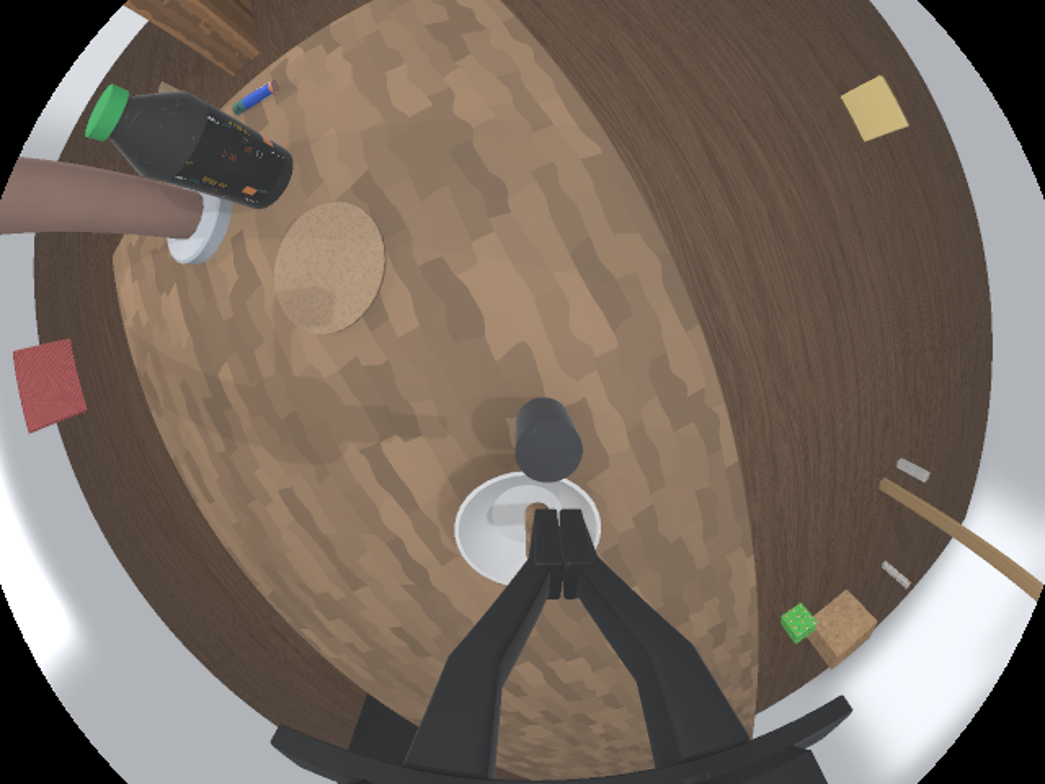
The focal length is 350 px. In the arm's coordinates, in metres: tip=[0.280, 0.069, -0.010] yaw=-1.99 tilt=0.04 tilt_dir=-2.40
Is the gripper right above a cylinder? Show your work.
Cylinder: pixel (546, 441)
Spot straight below the gripper: (545, 455)
Offset right in the picture ≈ 0.001 m
Offset up in the picture ≈ 0.008 m
Picture right, in the arm's axes = (cos(yaw), sin(yaw)) = (cos(-1.99), sin(-1.99)) = (-0.407, -0.913)
Picture up, in the arm's axes = (-sin(yaw), cos(yaw)) = (0.913, -0.407)
Move = offset right × picture right + offset up × picture up = 0.001 × (-0.407, -0.913) + 0.008 × (0.913, -0.407) = (0.007, -0.004) m
Goal = tip + move = (0.280, 0.069) + (0.007, -0.004) = (0.287, 0.065) m
Distance to move = √(0.007² + (-0.004)²) = 0.008 m
Lined up (within 0.02 m)? 0.008 < 0.02, so yes
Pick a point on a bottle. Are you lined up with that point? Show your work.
Bottle: pixel (224, 169)
Spot straight below the gripper: (545, 455)
Offset right in the picture ≈ -0.206 m
Offset up in the picture ≈ 0.190 m
Picture right, in the arm's axes = (cos(yaw), sin(yaw)) = (cos(-1.99), sin(-1.99)) = (-0.407, -0.913)
Picture up, in the arm's axes = (-sin(yaw), cos(yaw)) = (0.913, -0.407)
Move = offset right × picture right + offset up × picture up = -0.206 × (-0.407, -0.913) + 0.190 × (0.913, -0.407) = (0.257, 0.111) m
Goal = tip + move = (0.280, 0.069) + (0.257, 0.111) = (0.537, 0.180) m
Distance to move = √(0.257² + 0.111²) = 0.280 m
Lined up (within 0.02 m)? 0.280 ≥ 0.02, so no
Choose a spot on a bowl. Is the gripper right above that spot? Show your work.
Bowl: pixel (503, 521)
Spot straight below the gripper: (545, 455)
Offset right in the picture ≈ -0.026 m
Offset up in the picture ≈ -0.079 m
Picture right, in the arm's axes = (cos(yaw), sin(yaw)) = (cos(-1.99), sin(-1.99)) = (-0.407, -0.913)
Picture up, in the arm's axes = (-sin(yaw), cos(yaw)) = (0.913, -0.407)
Move = offset right × picture right + offset up × picture up = -0.026 × (-0.407, -0.913) + (-0.079) × (0.913, -0.407) = (-0.062, 0.056) m
Goal = tip + move = (0.280, 0.069) + (-0.062, 0.056) = (0.218, 0.125) m
Distance to move = √((-0.062)² + 0.056²) = 0.084 m
Lined up (within 0.02 m)? 0.084 ≥ 0.02, so no
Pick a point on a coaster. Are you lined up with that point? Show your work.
Coaster: pixel (330, 268)
Spot straight below the gripper: (545, 455)
Offset right in the picture ≈ -0.151 m
Offset up in the picture ≈ 0.118 m
Picture right, in the arm's axes = (cos(yaw), sin(yaw)) = (cos(-1.99), sin(-1.99)) = (-0.407, -0.913)
Picture up, in the arm's axes = (-sin(yaw), cos(yaw)) = (0.913, -0.407)
Move = offset right × picture right + offset up × picture up = -0.151 × (-0.407, -0.913) + 0.118 × (0.913, -0.407) = (0.169, 0.090) m
Goal = tip + move = (0.280, 0.069) + (0.169, 0.090) = (0.449, 0.159) m
Distance to move = √(0.169² + 0.090²) = 0.191 m
Lined up (within 0.02 m)? 0.191 ≥ 0.02, so no
